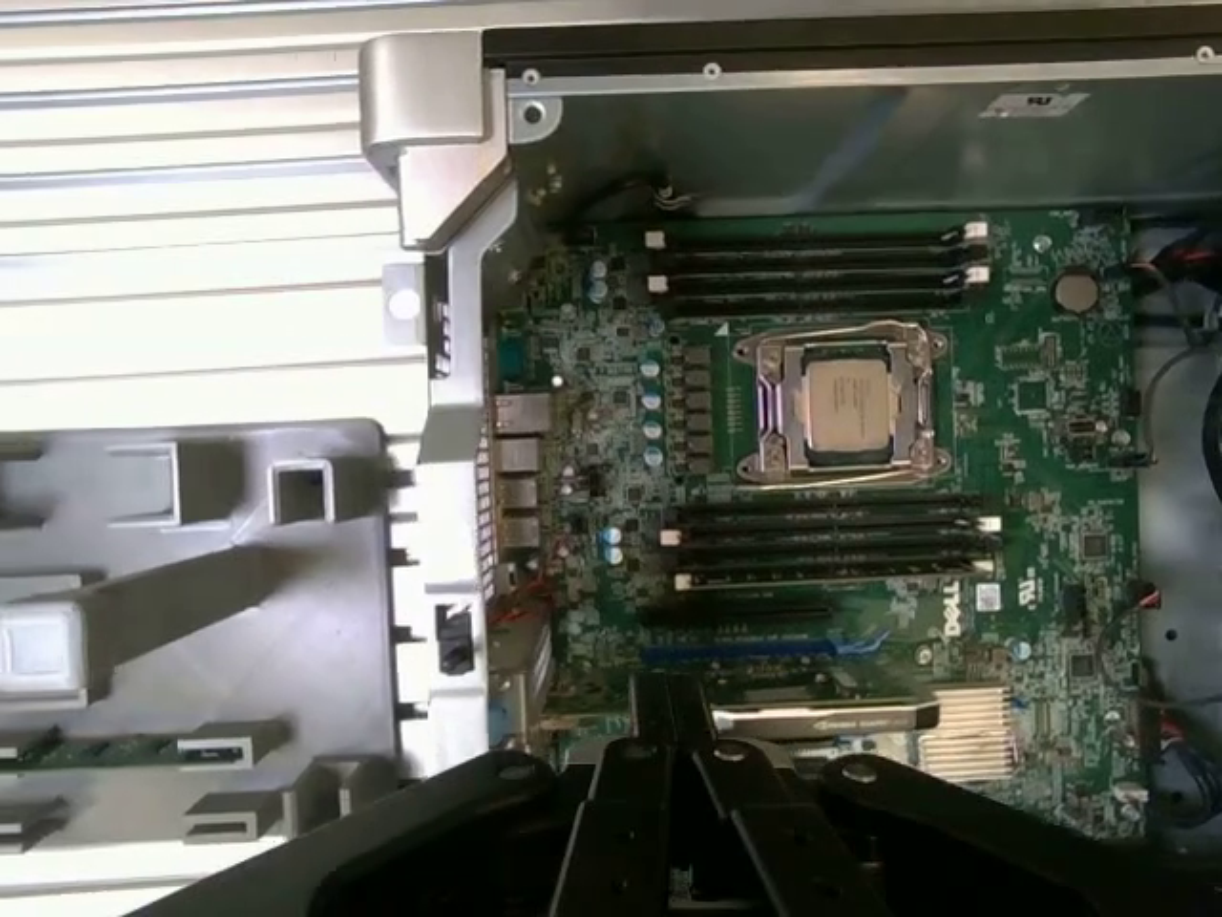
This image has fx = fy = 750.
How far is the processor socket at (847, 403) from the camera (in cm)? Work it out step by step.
Real size: about 8.1 cm
Endpoints: (758, 407), (930, 401)
Apparent size = sqrt((930 - 758)^2 + (407 - 401)^2) = 172 px
Depth = focal length * real size / apparent size = 750 * 8.1 / 172 = 35.3 cm
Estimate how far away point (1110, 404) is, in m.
0.354
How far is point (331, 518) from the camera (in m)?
0.337
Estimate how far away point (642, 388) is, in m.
0.357
